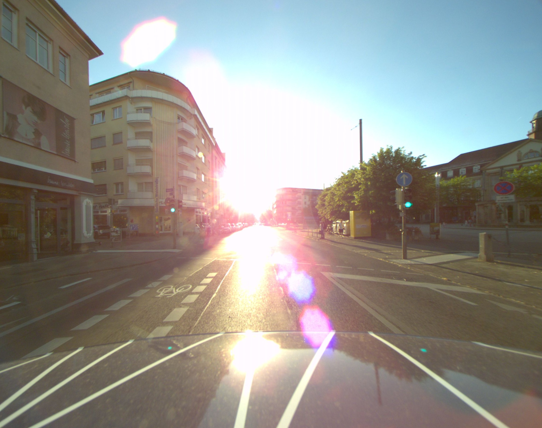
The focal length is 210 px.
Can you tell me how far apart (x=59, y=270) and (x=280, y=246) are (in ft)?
36.7

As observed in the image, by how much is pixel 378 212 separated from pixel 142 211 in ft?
87.4

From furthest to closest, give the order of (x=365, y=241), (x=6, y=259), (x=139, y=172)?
(x=139, y=172) → (x=365, y=241) → (x=6, y=259)

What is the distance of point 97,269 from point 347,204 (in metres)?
20.3

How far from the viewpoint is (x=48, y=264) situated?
8437 mm

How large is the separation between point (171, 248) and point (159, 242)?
556 cm

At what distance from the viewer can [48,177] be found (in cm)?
883

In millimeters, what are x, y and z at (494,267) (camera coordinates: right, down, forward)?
(7944, 1913, 7995)

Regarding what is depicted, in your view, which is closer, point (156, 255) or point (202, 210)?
point (156, 255)

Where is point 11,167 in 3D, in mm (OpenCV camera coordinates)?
(-9490, -1684, 7439)

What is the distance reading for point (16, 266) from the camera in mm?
7694

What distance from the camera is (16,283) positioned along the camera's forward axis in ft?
19.4

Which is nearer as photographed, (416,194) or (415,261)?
(415,261)

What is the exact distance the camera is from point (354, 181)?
19587mm

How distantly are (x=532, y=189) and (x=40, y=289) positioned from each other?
64.6 metres

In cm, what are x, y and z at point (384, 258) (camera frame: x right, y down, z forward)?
(544, 217, 1058)

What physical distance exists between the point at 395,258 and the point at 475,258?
310 centimetres

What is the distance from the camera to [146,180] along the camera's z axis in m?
25.9

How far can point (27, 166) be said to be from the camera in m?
8.13

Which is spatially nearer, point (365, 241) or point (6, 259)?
point (6, 259)

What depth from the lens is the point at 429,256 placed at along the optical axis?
1067cm

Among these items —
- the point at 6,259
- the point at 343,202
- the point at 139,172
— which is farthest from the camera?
the point at 139,172

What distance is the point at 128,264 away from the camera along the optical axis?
340 inches
